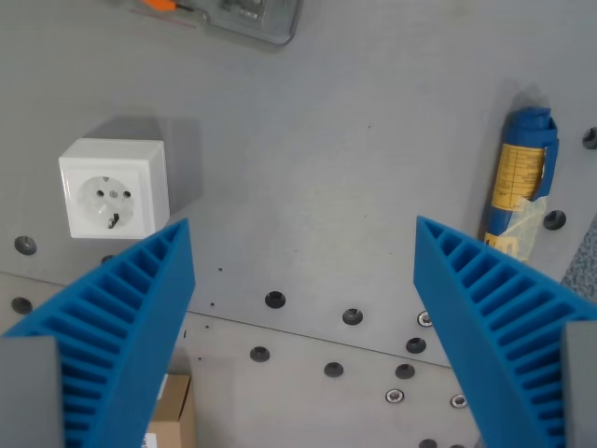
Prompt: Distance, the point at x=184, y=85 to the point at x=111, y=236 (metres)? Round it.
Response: Approximately 0.12 metres.

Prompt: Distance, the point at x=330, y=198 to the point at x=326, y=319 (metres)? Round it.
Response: Approximately 0.12 metres.

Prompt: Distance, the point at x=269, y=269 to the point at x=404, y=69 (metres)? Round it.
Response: Approximately 0.19 metres.

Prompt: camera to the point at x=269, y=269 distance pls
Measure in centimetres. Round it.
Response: It's about 48 centimetres away.

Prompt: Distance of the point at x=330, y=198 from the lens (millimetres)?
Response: 449 millimetres or so.

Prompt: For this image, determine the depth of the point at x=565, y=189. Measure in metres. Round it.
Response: The point at x=565, y=189 sits about 0.45 metres away.

